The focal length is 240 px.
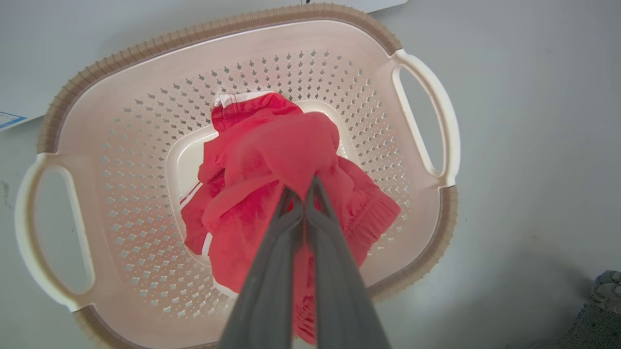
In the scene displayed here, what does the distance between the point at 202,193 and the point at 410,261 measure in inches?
9.60

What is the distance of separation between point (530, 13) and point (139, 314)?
68.6 centimetres

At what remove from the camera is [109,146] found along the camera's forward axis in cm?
22.8

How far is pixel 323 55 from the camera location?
241mm

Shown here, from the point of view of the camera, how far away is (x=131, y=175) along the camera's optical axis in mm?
256

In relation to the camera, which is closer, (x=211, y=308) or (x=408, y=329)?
(x=211, y=308)

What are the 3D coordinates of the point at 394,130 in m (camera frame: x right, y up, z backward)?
(0.083, 0.038, -0.231)

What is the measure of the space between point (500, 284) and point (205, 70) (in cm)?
48.1

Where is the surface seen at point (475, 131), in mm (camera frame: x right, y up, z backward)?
(255, 58, -359)

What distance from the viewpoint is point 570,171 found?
14.23 inches

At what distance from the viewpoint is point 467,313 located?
0.335 meters

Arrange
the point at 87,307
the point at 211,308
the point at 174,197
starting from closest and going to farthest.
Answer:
the point at 87,307
the point at 211,308
the point at 174,197

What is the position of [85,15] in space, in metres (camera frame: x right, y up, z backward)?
(-0.188, 0.129, -0.189)

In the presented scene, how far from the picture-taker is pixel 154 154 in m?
0.287

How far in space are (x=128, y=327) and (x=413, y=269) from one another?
0.224 m

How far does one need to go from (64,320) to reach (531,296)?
665mm

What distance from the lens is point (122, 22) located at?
21.0 centimetres

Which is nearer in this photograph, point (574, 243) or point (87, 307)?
point (87, 307)

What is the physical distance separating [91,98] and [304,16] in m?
0.193

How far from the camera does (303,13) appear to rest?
0.197 meters

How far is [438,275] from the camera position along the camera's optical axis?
0.336 metres

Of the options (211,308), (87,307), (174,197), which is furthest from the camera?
(174,197)

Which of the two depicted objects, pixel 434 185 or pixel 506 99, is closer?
pixel 434 185
